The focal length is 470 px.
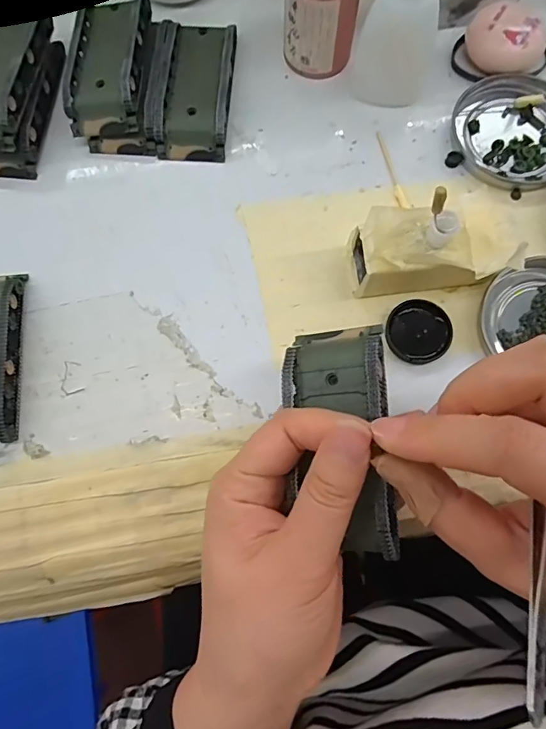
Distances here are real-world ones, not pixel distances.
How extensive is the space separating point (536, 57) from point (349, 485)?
1.014ft

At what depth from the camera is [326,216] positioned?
0.946 ft

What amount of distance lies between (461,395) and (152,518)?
16.1cm

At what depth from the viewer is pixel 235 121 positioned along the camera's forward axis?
0.31 m

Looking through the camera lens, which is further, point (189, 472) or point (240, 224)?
point (240, 224)

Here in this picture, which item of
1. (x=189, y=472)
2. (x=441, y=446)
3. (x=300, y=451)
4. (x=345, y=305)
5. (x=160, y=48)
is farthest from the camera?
(x=160, y=48)

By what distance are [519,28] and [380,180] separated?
127 millimetres

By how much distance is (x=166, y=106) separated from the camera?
0.29 m

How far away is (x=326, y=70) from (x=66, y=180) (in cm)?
18.3

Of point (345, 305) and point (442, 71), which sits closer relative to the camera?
point (345, 305)

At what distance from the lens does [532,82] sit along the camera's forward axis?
307 mm

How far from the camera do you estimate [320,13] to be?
0.897 ft

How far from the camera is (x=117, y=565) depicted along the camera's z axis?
0.23 meters

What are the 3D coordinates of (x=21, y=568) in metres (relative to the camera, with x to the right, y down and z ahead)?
(-0.125, 0.101, 0.232)

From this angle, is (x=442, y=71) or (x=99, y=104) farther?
(x=442, y=71)

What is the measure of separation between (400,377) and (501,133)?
0.17m

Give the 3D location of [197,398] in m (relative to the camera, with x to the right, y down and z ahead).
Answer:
(-0.042, 0.019, 0.260)

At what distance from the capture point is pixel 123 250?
0.931 feet

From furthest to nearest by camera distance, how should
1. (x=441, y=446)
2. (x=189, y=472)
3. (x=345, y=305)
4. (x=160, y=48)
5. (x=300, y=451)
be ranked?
1. (x=160, y=48)
2. (x=345, y=305)
3. (x=189, y=472)
4. (x=300, y=451)
5. (x=441, y=446)

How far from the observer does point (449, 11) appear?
31.9 cm

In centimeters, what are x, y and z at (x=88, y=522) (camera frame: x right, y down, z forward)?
(-9.3, 8.0, 23.5)

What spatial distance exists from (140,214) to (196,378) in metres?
0.11

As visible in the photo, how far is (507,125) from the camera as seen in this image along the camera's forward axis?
30.3cm
